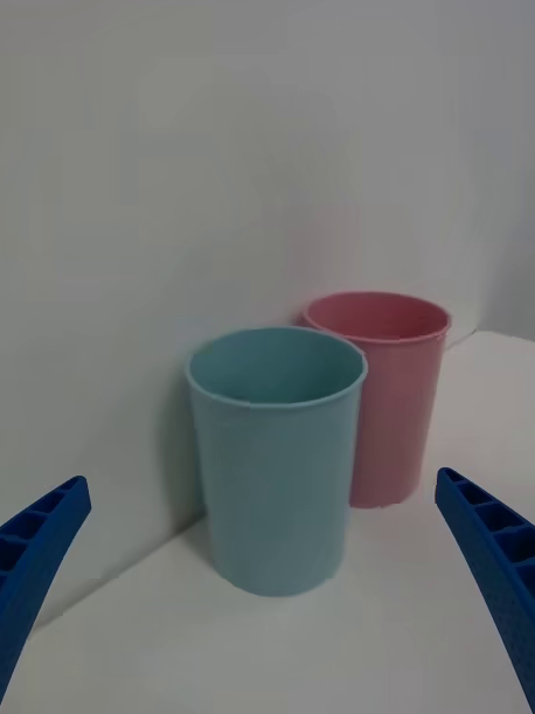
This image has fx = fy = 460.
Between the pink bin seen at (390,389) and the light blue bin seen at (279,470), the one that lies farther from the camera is the pink bin.
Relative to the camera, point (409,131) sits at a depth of 62.0 cm.
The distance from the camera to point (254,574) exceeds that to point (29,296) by 10.0 cm.
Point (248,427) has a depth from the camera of 36.3 cm.
